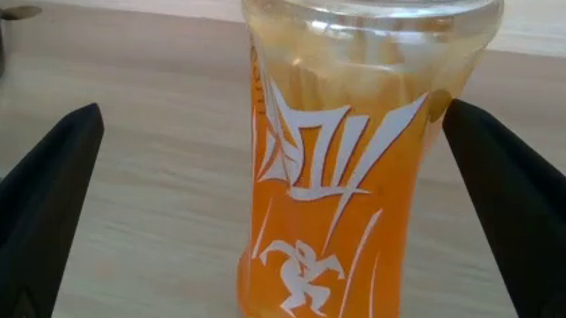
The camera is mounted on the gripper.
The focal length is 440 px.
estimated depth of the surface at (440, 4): 8.9 cm.
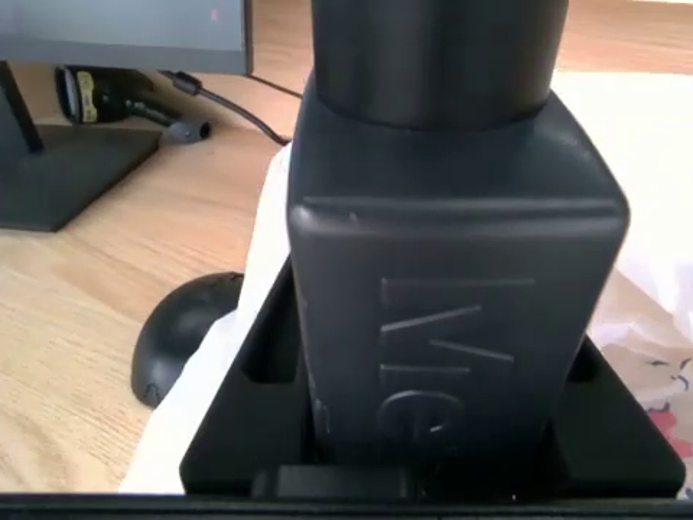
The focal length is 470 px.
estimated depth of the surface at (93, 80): 50.8 cm.
